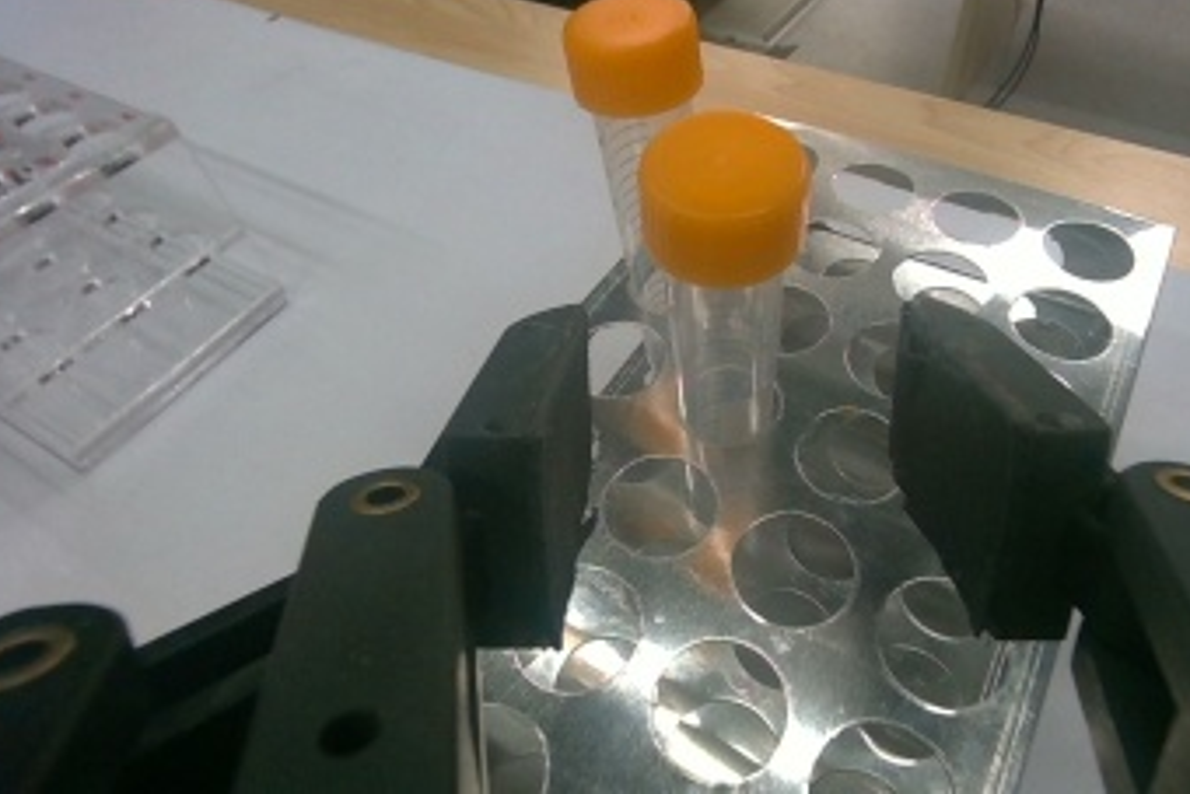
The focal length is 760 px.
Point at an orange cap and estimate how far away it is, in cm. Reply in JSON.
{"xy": [631, 33], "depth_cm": 11.3}
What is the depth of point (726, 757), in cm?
10.0
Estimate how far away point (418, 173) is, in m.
0.309
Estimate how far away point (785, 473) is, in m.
0.127
